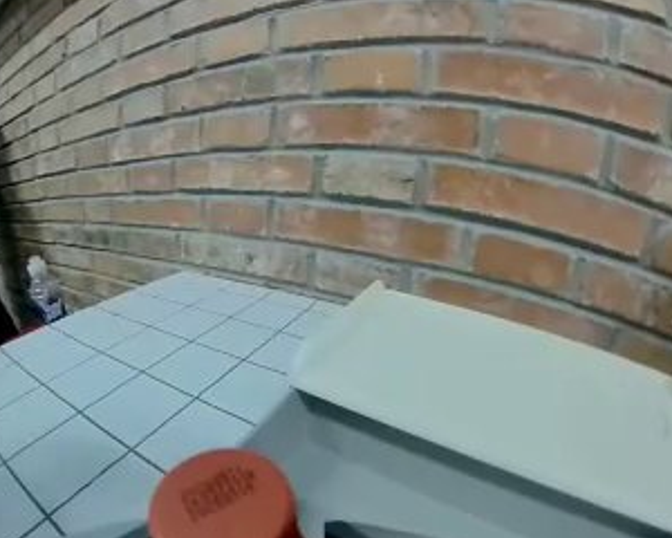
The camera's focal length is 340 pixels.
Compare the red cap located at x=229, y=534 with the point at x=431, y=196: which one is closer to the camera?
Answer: red cap located at x=229, y=534
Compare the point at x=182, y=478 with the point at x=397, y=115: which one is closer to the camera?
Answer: point at x=182, y=478
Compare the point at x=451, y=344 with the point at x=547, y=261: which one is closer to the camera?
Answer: point at x=451, y=344
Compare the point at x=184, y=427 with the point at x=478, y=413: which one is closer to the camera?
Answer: point at x=478, y=413
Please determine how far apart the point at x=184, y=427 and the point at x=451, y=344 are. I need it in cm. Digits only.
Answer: 18.4
